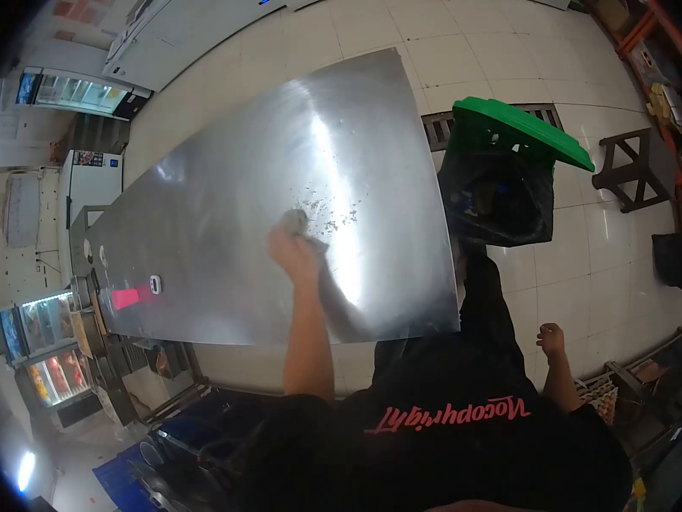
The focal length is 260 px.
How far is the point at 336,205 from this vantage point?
21.55 inches

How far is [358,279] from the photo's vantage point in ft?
1.797

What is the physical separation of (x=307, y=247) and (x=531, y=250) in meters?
1.220

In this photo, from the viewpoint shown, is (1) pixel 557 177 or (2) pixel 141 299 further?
(1) pixel 557 177

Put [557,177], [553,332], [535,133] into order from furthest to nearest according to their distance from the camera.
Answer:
[557,177] → [553,332] → [535,133]

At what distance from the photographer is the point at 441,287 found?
487 mm

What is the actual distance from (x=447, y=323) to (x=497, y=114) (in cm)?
45.9

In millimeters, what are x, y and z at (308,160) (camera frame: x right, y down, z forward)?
(-75, -216, 567)

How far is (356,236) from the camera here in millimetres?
540

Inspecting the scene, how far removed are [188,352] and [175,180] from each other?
180.6cm

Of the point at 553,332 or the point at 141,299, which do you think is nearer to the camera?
the point at 553,332

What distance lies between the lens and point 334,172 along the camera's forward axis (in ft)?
1.790

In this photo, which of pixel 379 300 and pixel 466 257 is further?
pixel 466 257

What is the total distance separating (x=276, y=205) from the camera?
1.973 ft

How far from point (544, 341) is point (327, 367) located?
1.846ft

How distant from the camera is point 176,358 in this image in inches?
70.12

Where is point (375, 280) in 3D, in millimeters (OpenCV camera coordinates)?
(70, 50, 535)

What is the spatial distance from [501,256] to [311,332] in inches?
48.82

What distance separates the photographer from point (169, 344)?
182.1 cm

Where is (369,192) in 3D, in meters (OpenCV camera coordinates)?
(0.057, -0.128, 0.517)

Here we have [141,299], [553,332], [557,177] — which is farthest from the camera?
[557,177]

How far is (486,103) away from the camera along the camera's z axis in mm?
441

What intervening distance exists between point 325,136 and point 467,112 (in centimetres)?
50.9
